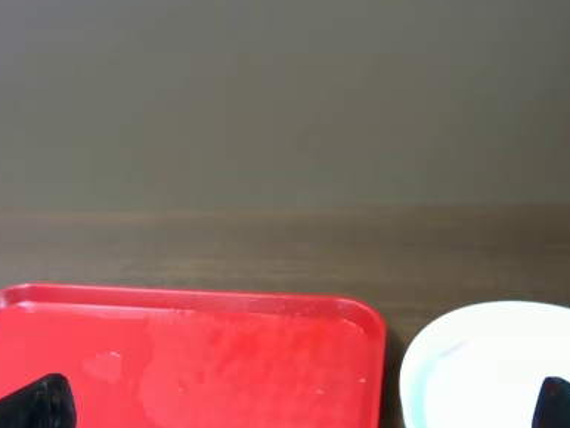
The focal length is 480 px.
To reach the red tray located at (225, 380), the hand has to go left.
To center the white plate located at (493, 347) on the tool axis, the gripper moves 5 in right and 6 in down.
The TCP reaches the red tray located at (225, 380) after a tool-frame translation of 2 in left, 7 in down and 8 in forward.
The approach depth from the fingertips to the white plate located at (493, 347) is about 8 in.
